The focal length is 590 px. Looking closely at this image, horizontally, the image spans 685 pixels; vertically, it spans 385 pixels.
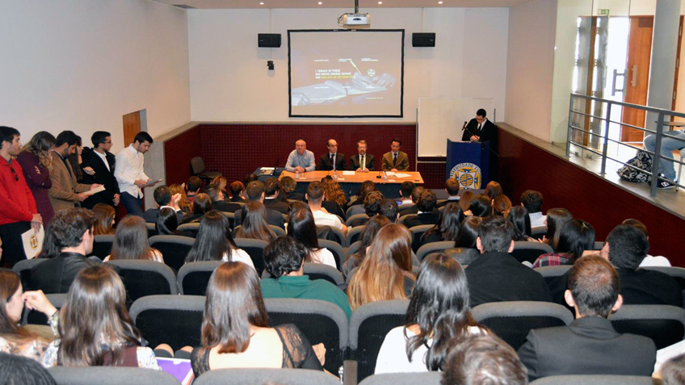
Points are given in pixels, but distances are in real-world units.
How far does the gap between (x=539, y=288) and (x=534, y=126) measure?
6797 mm

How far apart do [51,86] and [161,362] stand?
4702 mm

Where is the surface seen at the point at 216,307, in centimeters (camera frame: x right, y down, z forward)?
(-48, 44, 226)

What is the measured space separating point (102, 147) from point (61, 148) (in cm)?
103

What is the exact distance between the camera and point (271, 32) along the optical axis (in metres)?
11.0

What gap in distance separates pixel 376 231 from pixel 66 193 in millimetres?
3644

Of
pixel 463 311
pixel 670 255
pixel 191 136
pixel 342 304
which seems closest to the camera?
pixel 463 311

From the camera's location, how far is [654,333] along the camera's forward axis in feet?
8.87

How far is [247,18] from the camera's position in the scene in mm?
11031

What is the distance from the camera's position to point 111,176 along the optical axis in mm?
7199

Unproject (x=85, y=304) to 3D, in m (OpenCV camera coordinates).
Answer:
(-0.97, 0.43, 2.25)

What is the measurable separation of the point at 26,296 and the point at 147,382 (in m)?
1.00

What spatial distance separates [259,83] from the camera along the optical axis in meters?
11.2

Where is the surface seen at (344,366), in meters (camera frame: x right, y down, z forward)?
(0.01, 0.74, 2.52)

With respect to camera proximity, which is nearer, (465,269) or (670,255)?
(465,269)

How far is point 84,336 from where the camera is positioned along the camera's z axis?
2.24 metres

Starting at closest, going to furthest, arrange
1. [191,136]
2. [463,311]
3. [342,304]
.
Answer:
1. [463,311]
2. [342,304]
3. [191,136]

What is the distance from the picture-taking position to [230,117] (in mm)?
11461

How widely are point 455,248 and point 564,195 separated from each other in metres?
4.32

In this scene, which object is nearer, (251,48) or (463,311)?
(463,311)

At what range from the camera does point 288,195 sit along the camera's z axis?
24.2ft

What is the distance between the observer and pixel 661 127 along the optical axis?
5355 millimetres

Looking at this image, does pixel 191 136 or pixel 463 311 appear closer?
pixel 463 311
